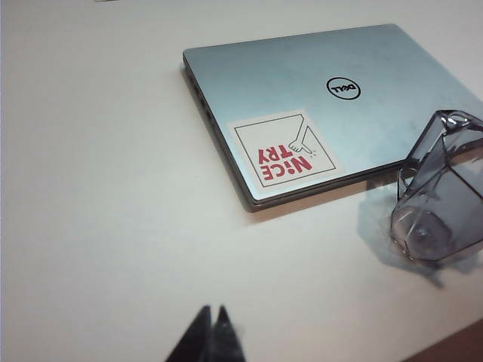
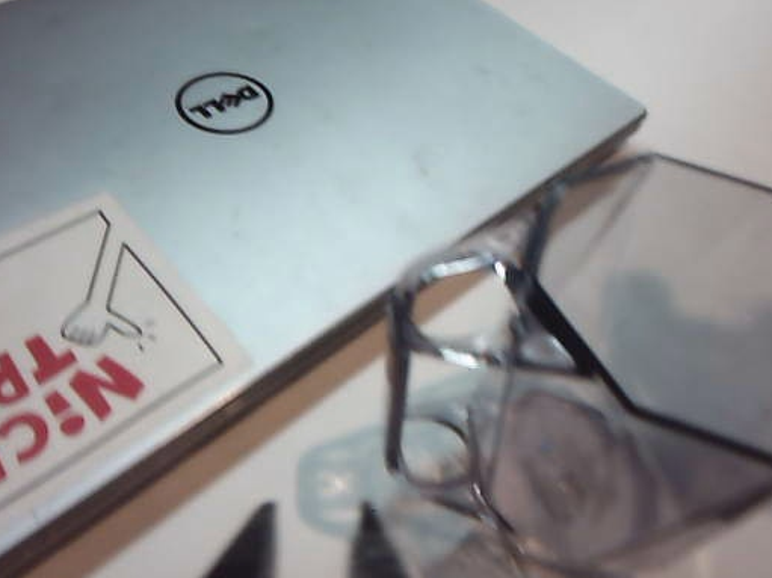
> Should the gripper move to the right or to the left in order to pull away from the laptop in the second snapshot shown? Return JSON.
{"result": "right"}
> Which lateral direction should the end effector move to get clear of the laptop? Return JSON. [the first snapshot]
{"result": "left"}
